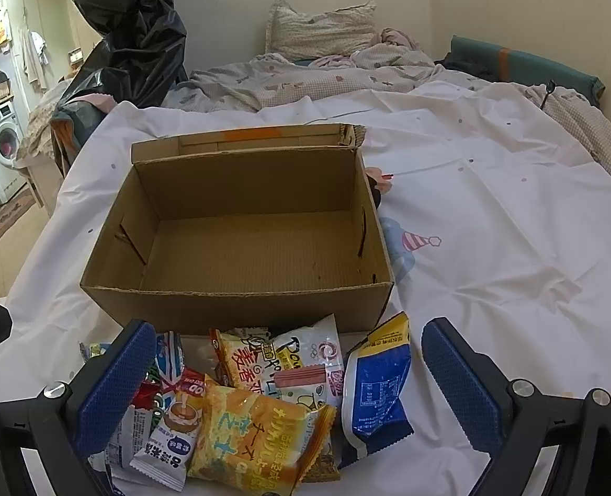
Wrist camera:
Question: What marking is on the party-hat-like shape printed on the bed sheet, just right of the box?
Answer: Red or pink stripes

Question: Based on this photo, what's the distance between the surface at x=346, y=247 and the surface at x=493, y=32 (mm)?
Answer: about 1533 mm

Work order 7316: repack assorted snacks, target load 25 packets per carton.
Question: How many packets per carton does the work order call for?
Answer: 25 packets

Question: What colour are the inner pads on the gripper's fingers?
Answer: Dark blue

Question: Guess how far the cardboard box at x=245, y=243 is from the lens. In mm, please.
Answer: about 399 mm

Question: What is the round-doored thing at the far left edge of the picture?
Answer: It looks like a front-loading washing machine.

